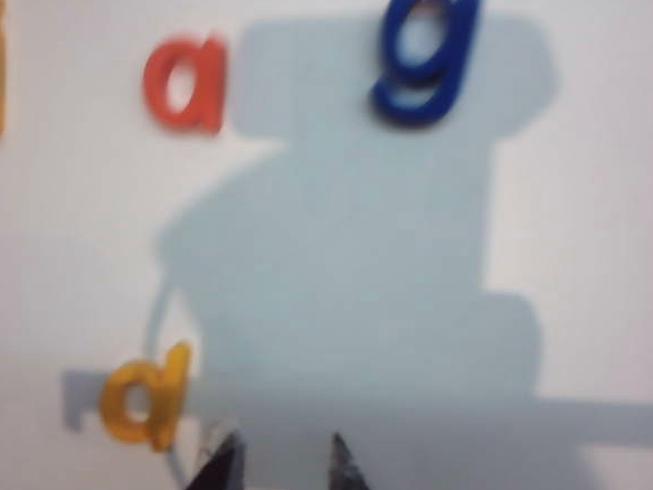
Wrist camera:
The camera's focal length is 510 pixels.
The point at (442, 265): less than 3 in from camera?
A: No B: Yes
A
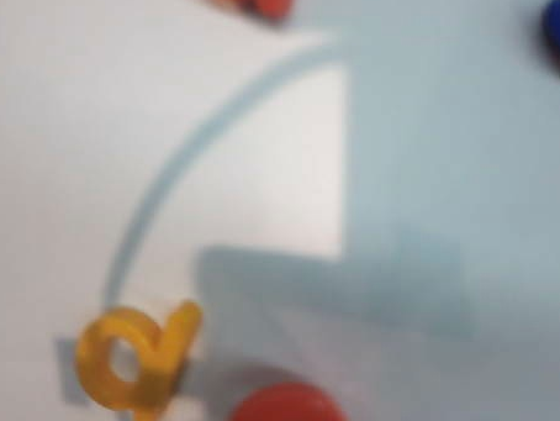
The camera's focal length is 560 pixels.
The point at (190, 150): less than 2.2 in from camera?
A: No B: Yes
A
